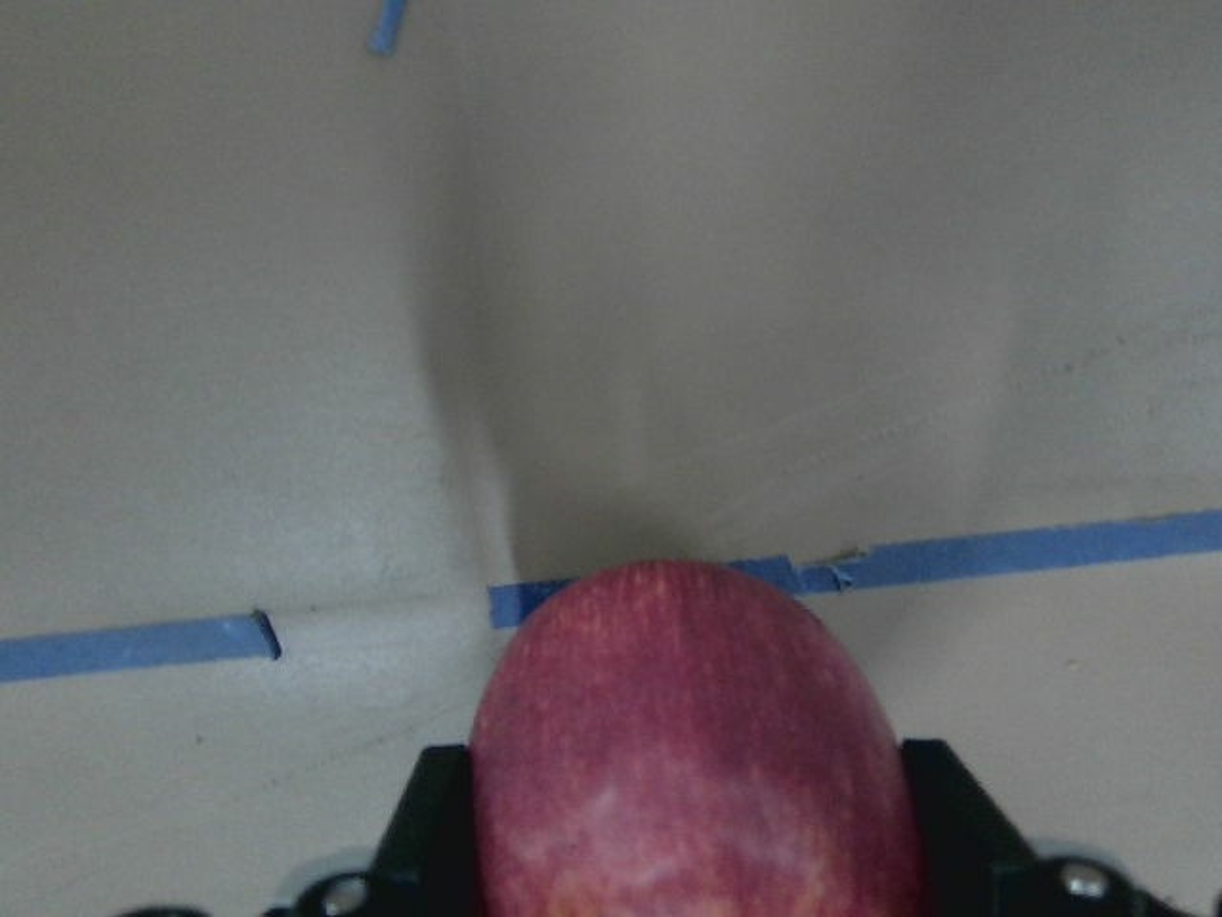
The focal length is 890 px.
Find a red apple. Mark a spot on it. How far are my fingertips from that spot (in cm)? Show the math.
Where the fingertips would meet: pixel (680, 778), depth ≈ 16.0 cm
Red apple: pixel (684, 755), depth ≈ 12.3 cm
Forward = object depth - fingertip depth = 12.3 - 16.0 = -3.7 cm
Right of the fingertips ≈ -0.2 cm
Down from the fingertips ≈ -1.7 cm
Straight-line distance = √(forward² + right² + down²) = √((-3.7)² + (-0.2)² + (-1.7)²) = 4.1 cm
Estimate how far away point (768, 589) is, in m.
0.162
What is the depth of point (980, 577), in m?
0.178
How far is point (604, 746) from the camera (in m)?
0.126
